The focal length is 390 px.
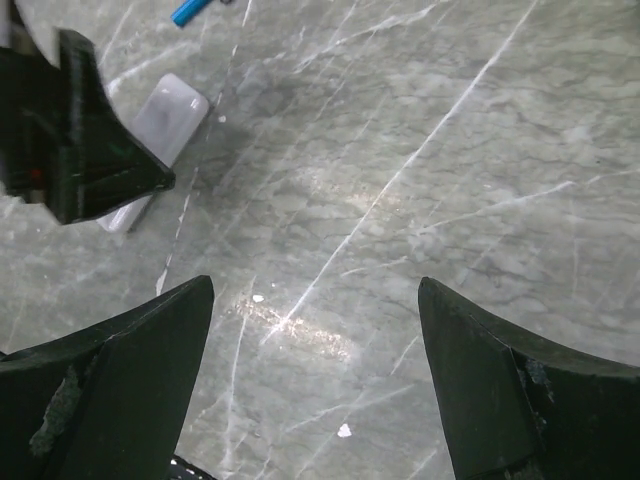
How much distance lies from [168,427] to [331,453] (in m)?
0.180

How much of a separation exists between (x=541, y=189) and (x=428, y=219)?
68 mm

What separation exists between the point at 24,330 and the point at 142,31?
28.9 centimetres

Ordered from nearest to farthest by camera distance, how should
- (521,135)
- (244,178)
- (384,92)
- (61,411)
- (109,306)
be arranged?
(61,411)
(521,135)
(384,92)
(244,178)
(109,306)

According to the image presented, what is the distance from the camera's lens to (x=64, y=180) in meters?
0.208

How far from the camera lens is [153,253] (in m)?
0.317

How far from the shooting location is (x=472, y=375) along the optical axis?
3.63 inches

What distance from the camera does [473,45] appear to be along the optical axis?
25.5cm

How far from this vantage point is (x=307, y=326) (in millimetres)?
272

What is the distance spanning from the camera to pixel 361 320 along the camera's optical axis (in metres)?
0.261

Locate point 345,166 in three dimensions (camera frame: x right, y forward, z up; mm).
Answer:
(13, 274, 50)

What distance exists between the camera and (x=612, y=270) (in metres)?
0.220

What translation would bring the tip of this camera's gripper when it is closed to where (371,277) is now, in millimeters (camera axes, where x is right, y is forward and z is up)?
(35, 112, -8)

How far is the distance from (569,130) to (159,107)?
30.4cm

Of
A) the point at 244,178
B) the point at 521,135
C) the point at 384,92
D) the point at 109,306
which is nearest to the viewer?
the point at 521,135

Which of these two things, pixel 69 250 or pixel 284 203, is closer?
pixel 284 203

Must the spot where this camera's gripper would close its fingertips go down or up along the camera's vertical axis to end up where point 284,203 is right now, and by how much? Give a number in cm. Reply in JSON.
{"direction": "up", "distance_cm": 4.3}

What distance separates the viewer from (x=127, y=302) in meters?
0.321

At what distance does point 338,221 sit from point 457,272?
0.085 m

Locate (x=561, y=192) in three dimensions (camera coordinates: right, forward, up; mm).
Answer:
(139, 231, 27)

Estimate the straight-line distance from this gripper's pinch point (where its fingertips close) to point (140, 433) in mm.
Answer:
74

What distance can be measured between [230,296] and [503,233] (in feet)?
0.631

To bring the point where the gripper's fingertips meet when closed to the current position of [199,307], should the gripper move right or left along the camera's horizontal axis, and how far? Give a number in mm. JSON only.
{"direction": "left", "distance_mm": 38}

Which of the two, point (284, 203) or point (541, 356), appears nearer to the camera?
point (541, 356)

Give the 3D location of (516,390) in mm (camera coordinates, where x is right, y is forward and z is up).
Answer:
(34, 70, -28)

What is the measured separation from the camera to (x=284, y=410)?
27.1 centimetres

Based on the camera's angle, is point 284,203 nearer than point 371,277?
No
